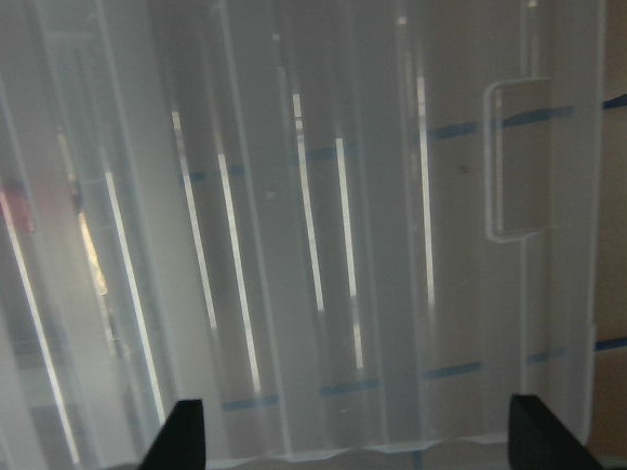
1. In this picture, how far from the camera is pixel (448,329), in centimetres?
50
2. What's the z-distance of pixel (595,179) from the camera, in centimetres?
45
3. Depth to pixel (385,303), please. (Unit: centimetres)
49
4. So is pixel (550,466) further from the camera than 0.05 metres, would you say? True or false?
True.
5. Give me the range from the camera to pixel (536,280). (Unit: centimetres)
48
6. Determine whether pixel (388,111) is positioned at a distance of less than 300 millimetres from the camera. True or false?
False.
